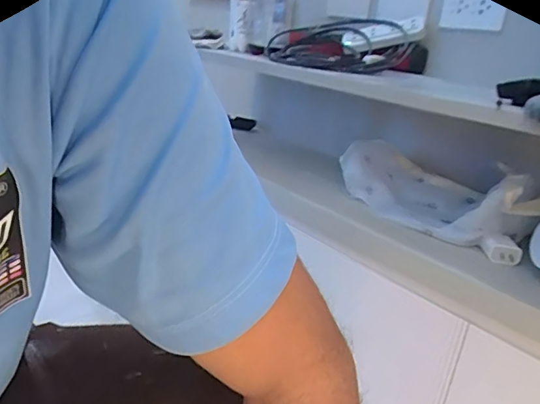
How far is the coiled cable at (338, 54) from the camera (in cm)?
86.1
